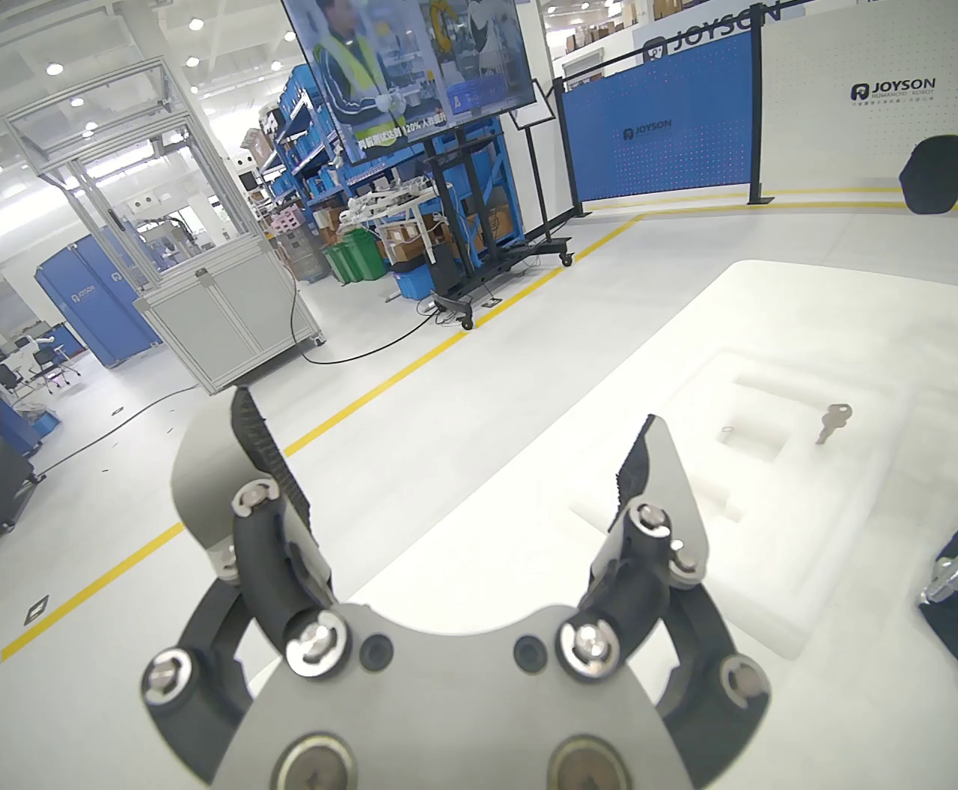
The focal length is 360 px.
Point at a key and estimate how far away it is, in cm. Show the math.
Position in the image: (831, 421)
Opposite edges: (819, 445), (844, 404)
Span in pixels = sqrt((844 - 819)^2 + (445 - 404)^2) = 48 px
Actual span: about 4.1 cm
Distance = focal length * actual span / span in pixels = 360 * 4.1 / 48 = 30.7 cm
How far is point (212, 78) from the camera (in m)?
4.53
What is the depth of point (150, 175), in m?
2.76
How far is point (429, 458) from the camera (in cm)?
145.9
